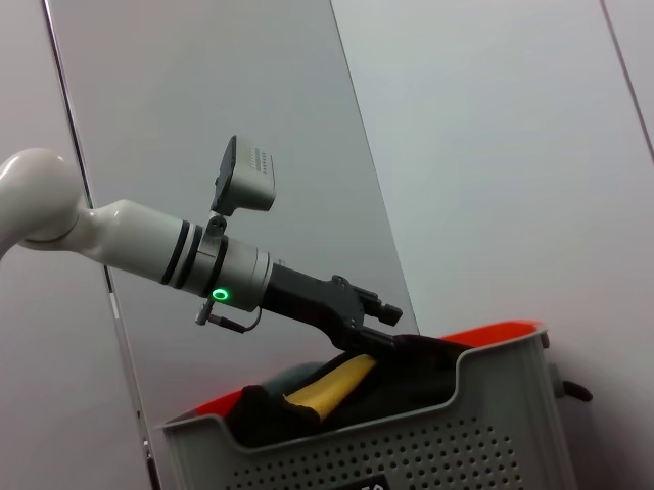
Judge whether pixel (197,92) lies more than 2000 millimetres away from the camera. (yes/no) no
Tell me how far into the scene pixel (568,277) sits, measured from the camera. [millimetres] 673
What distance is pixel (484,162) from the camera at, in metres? 0.737
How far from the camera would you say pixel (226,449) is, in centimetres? 52.5
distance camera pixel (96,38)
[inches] 30.1
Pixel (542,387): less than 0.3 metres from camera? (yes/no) no
